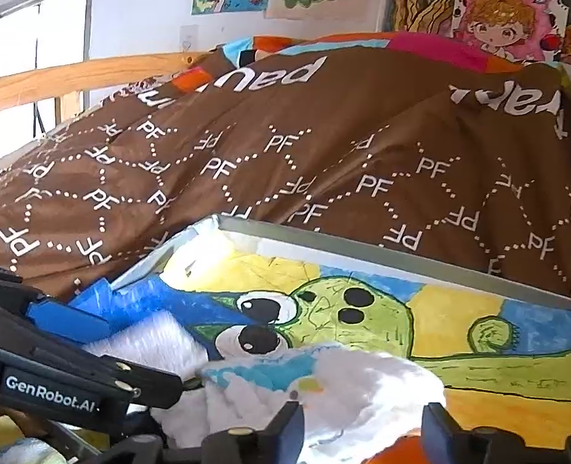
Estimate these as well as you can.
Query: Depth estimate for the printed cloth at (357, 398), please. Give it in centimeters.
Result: About 17.4 cm.
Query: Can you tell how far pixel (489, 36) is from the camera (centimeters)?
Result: About 84.0 cm.
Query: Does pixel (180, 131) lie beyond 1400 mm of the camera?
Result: No.
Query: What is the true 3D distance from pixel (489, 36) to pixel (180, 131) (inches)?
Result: About 27.6 in.
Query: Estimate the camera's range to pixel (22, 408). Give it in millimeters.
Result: About 139 mm.
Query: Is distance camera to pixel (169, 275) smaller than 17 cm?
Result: No.
